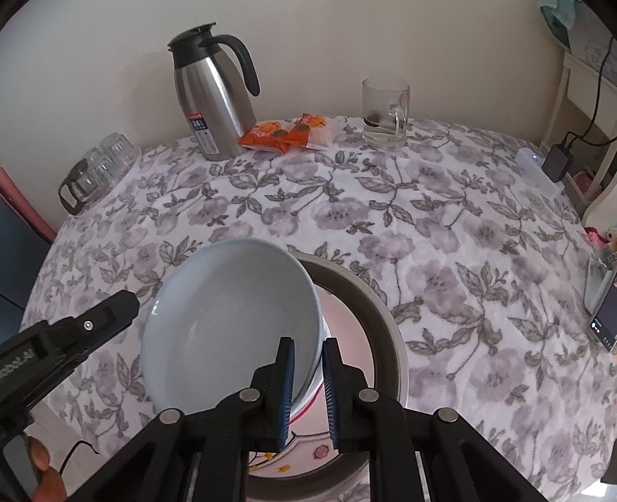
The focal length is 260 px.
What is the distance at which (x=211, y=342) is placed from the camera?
0.142 m

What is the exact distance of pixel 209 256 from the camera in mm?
144

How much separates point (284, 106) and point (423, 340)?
1.787 feet

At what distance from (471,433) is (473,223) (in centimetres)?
33.2

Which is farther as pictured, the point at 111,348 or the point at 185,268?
the point at 111,348

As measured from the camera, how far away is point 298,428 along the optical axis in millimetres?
184

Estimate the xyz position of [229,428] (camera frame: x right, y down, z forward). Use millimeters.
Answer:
(-21, 46, 54)

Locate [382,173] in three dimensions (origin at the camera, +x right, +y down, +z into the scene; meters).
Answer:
(0.114, -0.122, 0.384)

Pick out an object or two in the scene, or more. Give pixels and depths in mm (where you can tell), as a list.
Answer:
- floral cloth (384, 222): 332 mm
- glass mug (384, 113)
- round metal tray (388, 338): 193 mm
- pale blue bowl (232, 316): 145 mm
- steel thermos jug (213, 100): 379 mm
- phone (615, 295)

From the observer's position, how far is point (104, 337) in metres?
0.105

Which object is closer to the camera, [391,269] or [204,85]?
[391,269]

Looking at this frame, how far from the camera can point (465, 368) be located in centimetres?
21.6

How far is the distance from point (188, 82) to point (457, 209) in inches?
18.77

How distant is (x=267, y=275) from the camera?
0.452ft

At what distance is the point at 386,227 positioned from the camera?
328 mm

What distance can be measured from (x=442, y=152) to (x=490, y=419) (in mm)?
418

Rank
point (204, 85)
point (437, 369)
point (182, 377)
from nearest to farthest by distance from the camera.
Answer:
1. point (182, 377)
2. point (437, 369)
3. point (204, 85)

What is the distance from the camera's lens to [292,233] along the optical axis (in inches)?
13.58
